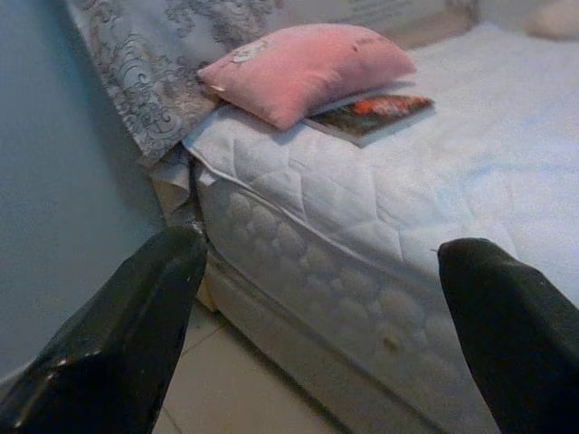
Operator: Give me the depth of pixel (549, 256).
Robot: It's about 38 centimetres away.
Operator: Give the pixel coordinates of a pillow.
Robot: (304, 67)
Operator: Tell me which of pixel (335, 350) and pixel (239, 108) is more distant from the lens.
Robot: Pixel (239, 108) is deeper.
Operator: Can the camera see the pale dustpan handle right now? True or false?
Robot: false
